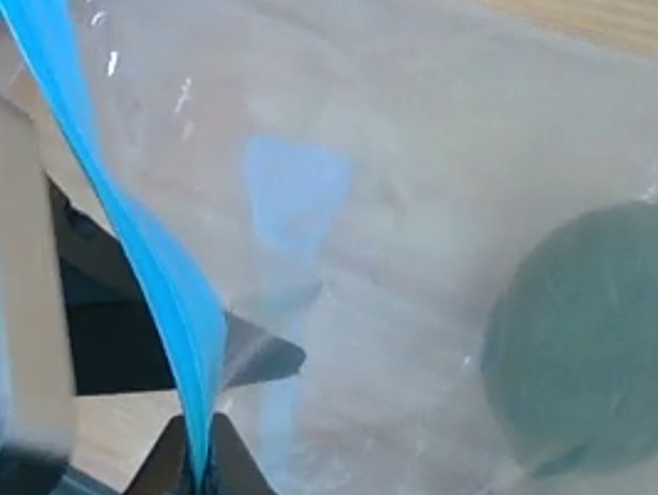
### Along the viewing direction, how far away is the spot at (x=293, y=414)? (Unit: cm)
35cm.

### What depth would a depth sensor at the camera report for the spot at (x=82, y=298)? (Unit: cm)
17cm.

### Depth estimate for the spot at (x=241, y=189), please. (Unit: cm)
35cm.

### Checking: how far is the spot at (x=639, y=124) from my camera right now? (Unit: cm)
34cm.

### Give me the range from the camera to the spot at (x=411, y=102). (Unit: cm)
35cm.

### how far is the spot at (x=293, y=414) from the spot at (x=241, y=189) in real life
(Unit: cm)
8cm.

